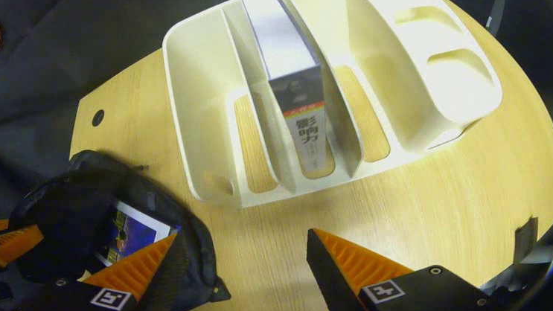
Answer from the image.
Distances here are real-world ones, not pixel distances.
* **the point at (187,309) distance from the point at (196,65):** 433 mm
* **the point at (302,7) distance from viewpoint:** 240 mm
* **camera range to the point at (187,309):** 296 mm
